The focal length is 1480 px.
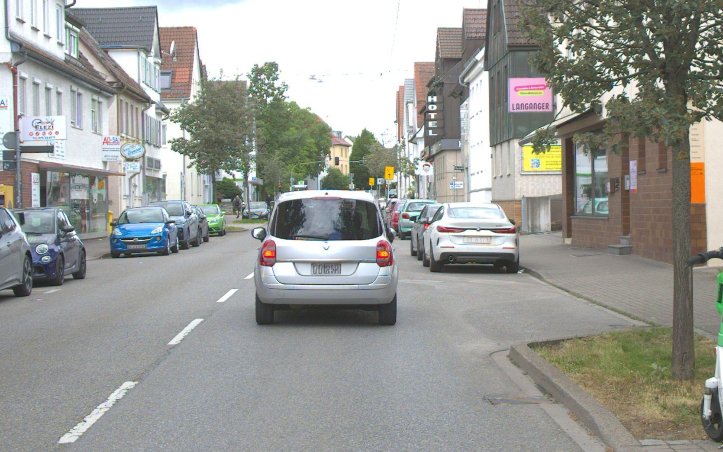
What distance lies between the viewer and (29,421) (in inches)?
407

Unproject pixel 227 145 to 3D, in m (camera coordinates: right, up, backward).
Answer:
(-6.56, 3.89, -72.33)

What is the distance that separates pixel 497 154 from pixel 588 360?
5256cm

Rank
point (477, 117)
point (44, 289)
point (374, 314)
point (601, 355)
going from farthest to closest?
point (477, 117)
point (44, 289)
point (374, 314)
point (601, 355)

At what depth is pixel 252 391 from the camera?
1191 cm

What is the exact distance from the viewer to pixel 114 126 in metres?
58.5

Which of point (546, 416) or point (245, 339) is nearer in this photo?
point (546, 416)

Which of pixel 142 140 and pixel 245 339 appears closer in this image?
pixel 245 339

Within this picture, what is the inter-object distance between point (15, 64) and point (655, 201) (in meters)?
20.3

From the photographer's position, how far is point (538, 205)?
51543 mm

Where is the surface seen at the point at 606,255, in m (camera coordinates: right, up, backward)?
(5.68, -0.68, -34.48)

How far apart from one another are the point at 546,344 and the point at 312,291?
263 cm

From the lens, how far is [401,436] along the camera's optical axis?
9644 millimetres

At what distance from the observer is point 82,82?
170 ft

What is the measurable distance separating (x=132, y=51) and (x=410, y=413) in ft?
204

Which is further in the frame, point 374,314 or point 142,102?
point 142,102

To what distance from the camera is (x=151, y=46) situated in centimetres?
7119

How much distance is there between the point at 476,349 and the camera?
15189 millimetres

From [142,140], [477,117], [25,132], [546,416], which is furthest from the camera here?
[477,117]

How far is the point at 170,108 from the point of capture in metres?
76.2

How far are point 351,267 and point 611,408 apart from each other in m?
6.25

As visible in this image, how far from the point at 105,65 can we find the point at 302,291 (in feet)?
158

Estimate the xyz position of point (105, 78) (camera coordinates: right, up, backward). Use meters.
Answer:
(-9.75, 5.57, -56.37)
